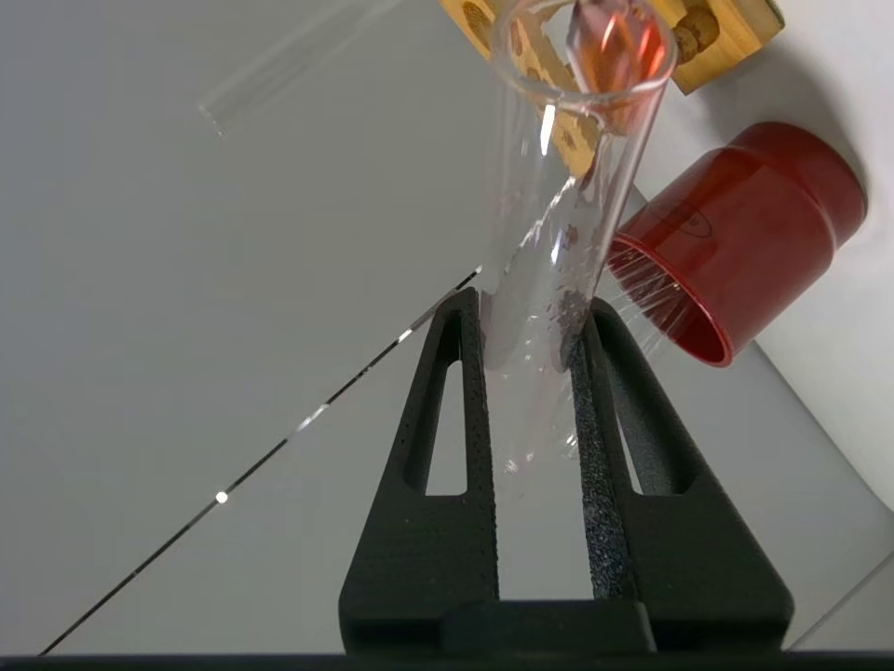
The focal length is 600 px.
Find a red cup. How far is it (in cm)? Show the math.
Position in the image: (739, 231)
Endpoints: (651, 318), (829, 147)
Size in pixels = √((829 - 651)² + (318 - 147)²) = 247 px
True size ≈ 11.0 cm
Depth = focal length · true size / size in pixels = 600 · 11.0 / 247 = 26.7 cm
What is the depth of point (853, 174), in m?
0.251
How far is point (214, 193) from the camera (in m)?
0.422
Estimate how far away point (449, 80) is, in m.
0.431
